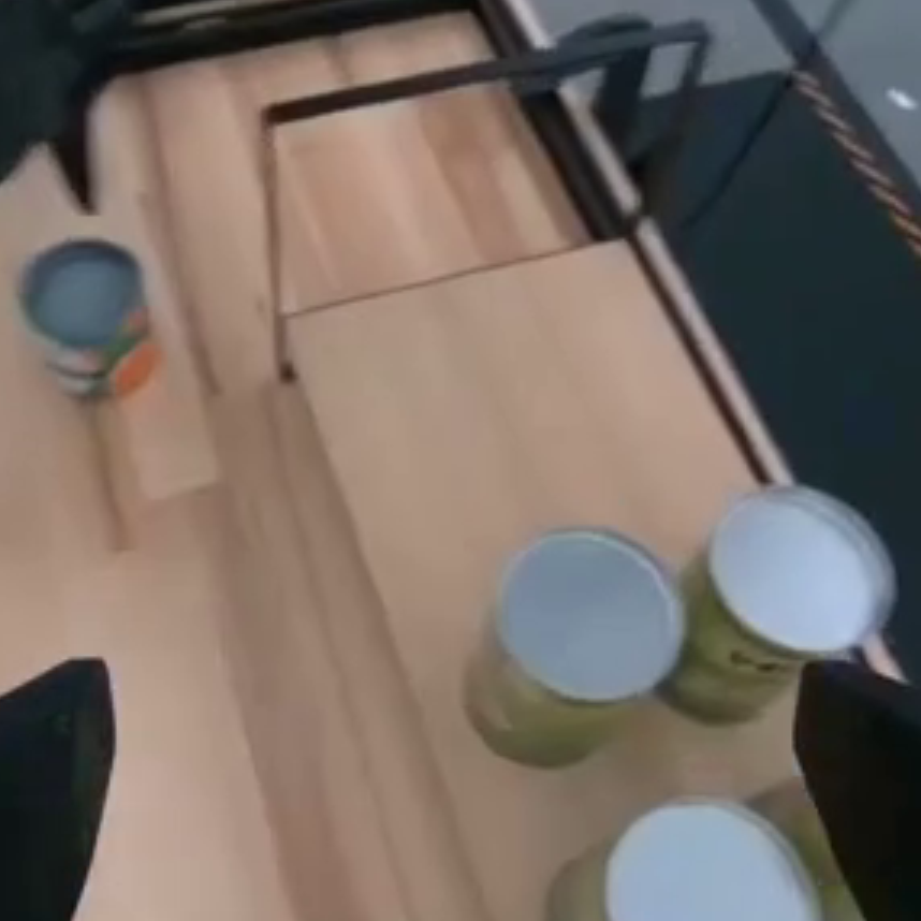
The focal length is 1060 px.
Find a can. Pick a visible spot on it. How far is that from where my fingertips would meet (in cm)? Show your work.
Where the fingertips would meet: at (476, 702), depth ≈ 10.9 cm
Can: at (584, 636), depth ≈ 37.3 cm
Ahead = object depth − fingertip depth = 37.3 − 10.9 = 26.4 cm
Right of the fingertips ≈ 6.4 cm
Down from the fingertips ≈ 2.2 cm
Straight-line distance = √(ahead² + right² + down²) = √(26.4² + 6.4² + 2.2²) = 27.3 cm
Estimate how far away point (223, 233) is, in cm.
62.7
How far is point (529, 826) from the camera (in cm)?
43.9
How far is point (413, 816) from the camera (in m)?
0.48
